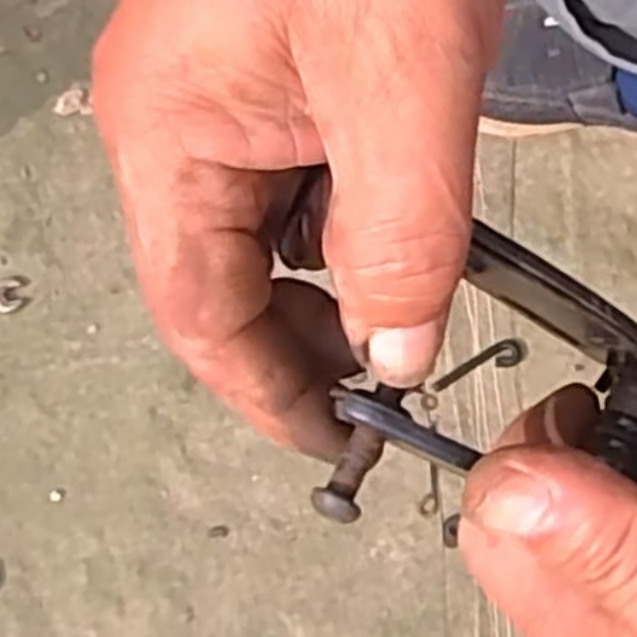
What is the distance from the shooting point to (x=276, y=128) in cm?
18.0

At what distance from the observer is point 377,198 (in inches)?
6.64

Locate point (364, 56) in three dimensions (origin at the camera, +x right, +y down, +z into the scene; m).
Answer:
(0.008, -0.043, 0.162)

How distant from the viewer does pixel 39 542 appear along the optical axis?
0.642 meters

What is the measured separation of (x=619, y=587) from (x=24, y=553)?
52.9 centimetres

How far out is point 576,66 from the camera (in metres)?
0.632

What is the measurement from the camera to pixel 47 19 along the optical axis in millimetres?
735

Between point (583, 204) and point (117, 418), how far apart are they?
1.141 ft

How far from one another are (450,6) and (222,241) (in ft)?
0.192

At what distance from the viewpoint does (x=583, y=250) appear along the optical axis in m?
0.683

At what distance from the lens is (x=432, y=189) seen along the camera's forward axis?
0.546 ft

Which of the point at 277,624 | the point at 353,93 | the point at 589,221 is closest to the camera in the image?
the point at 353,93

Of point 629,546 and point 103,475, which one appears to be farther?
point 103,475

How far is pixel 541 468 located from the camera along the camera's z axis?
0.182 meters

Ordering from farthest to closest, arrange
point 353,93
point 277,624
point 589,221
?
point 589,221, point 277,624, point 353,93

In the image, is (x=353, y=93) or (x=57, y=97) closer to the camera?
(x=353, y=93)

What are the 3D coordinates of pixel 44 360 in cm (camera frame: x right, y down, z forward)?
(-17.8, 2.7, 66.9)

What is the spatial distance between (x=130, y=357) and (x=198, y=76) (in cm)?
51.2

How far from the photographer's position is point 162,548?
63.9cm

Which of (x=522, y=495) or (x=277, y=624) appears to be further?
(x=277, y=624)

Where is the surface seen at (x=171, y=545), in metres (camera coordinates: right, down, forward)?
(-0.092, 0.143, 0.640)

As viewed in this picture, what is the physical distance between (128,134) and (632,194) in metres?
0.573

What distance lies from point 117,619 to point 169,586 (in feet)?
0.123
